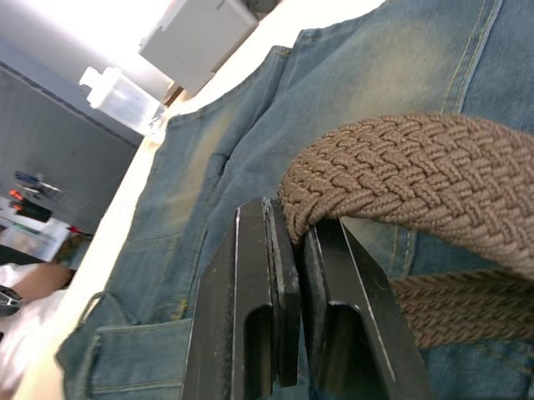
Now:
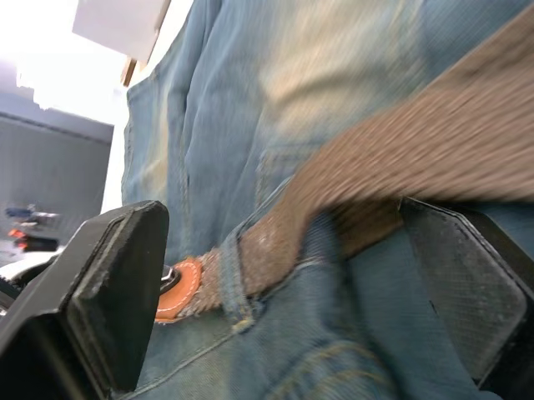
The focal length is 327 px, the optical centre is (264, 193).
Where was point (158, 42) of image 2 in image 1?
[210, 82]
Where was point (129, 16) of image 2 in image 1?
[193, 56]
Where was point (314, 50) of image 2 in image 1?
hidden
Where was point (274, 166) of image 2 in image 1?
hidden
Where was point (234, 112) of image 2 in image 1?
[263, 198]
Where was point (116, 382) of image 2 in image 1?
on the gripper
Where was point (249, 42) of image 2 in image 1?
[292, 147]
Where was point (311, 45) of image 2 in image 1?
hidden
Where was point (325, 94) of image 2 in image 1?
hidden
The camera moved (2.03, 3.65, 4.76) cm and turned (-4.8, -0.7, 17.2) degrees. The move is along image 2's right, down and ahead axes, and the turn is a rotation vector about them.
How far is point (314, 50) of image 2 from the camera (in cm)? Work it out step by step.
Same point in image 1: hidden, so can't triangulate
Depth ≈ 16.1 cm
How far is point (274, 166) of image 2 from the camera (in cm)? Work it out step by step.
Same point in image 1: hidden, so can't triangulate
Depth ≈ 17.4 cm
